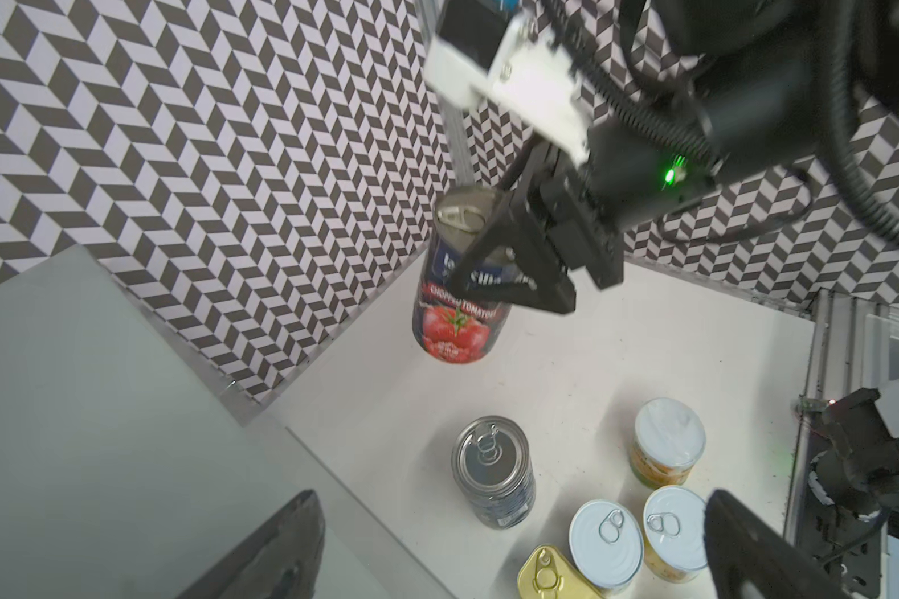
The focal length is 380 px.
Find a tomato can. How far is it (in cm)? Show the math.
Pixel: (492, 468)
Edges: (455, 479), (530, 466)
Size in pixels = √((530 - 455)² + (479 - 466)²) = 76 px
True size ≈ 8.1 cm
Distance from the camera = focal length · true size / size in pixels = 380 · 8.1 / 76 = 40.5 cm
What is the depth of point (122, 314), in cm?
26.1
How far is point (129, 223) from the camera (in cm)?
44.4
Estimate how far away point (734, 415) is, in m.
0.526
